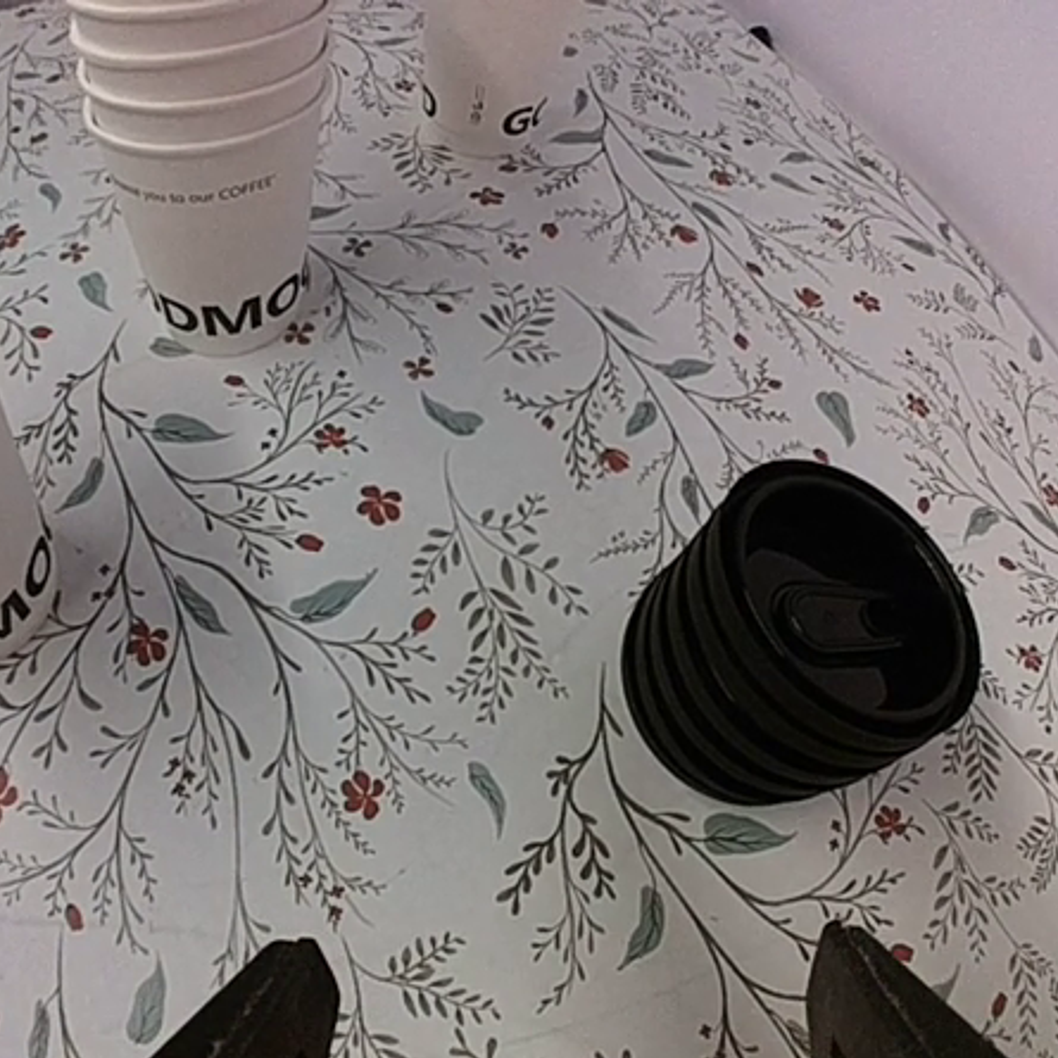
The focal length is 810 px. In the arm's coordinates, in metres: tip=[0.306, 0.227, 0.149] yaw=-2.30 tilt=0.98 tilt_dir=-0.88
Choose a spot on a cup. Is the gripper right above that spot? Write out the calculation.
Cup: at (215, 212)
Where the gripper would land: (463, 984)
Gap right in the picture ≈ -0.100 m
Gap up in the picture ≈ 0.222 m
Picture right, in the arm's axes = (cos(yaw), sin(yaw)) = (cos(-2.30), sin(-2.30)) = (-0.666, -0.746)
Picture up, in the arm's axes = (-sin(yaw), cos(yaw)) = (0.746, -0.666)
Move = gap right × picture right + gap up × picture up = -0.100 × (-0.666, -0.746) + 0.222 × (0.746, -0.666) = (0.232, -0.073) m
New position = tip + move = (0.306, 0.227) + (0.232, -0.073) = (0.538, 0.154) m
Length of the move = √(0.232² + (-0.073)²) = 0.243 m
Lined up (within 0.02 m)? 0.243 ≥ 0.02, so no
